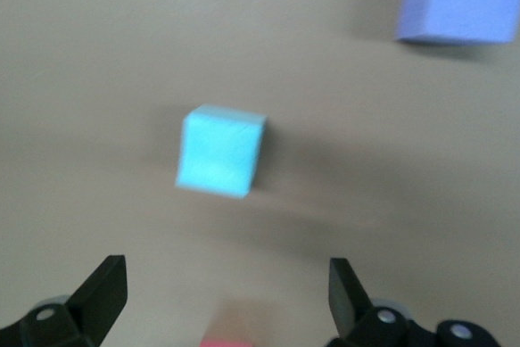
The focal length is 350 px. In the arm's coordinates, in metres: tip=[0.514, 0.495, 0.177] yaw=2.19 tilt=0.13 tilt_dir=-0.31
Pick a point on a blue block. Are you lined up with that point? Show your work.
Blue block: at (220, 136)
Going straight down, the gripper lands at: (260, 162)
Error right in the picture ≈ -0.028 m
Error up in the picture ≈ 0.038 m
Picture right, in the arm's axes = (cos(yaw), sin(yaw)) = (cos(2.19), sin(2.19)) = (-0.580, 0.814)
Picture up, in the arm's axes = (-sin(yaw), cos(yaw)) = (-0.814, -0.580)
Move = error right · picture right + error up · picture up = -0.028 · (-0.580, 0.814) + 0.038 · (-0.814, -0.580) = (-0.015, -0.045) m
Target = tip + move = (0.514, 0.495) + (-0.015, -0.045) = (0.499, 0.450) m
Distance to move = √((-0.015)² + (-0.045)²) = 0.047 m
Lined up (within 0.02 m)? 0.047 ≥ 0.02, so no
